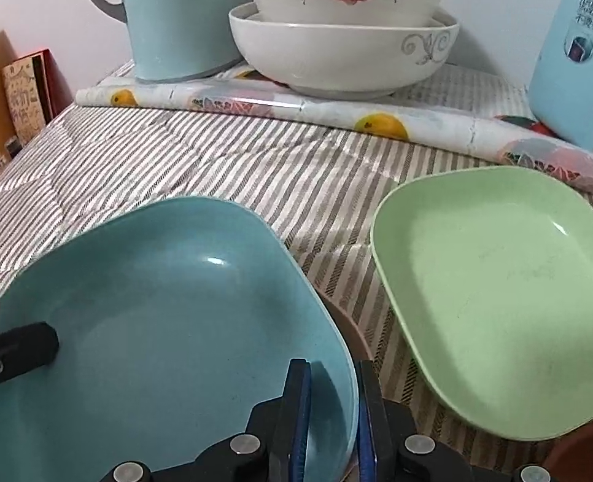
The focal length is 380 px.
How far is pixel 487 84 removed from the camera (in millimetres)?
332

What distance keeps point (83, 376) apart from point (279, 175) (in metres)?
0.167

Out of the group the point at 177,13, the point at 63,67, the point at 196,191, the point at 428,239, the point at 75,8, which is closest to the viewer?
the point at 428,239

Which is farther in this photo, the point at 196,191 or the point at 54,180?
the point at 54,180

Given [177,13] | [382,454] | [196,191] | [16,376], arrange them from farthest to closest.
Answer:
[177,13]
[196,191]
[16,376]
[382,454]

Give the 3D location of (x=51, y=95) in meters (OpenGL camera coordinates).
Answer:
(-0.490, 0.297, -0.595)

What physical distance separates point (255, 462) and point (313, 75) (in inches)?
9.83

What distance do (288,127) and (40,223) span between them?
8.13 inches

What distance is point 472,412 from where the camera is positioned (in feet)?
0.446

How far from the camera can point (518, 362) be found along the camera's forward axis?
14.8 cm

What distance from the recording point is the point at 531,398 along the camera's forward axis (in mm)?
136

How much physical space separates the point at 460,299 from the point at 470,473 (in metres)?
0.126

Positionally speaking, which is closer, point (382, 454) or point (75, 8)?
point (382, 454)

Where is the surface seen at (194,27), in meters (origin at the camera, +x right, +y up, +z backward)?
(-0.104, 0.211, -0.321)

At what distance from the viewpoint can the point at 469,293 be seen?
0.577 ft

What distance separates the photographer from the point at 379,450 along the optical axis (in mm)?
69

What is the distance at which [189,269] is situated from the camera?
166 mm

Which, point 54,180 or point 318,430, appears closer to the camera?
point 318,430

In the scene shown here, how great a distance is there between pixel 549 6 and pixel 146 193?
424mm

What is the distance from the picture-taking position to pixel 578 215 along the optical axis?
0.175 meters

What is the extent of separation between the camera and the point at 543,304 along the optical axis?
16.6cm

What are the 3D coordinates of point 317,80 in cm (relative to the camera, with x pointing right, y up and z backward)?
(1.3, 11.8, -25.8)

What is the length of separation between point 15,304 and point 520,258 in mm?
262
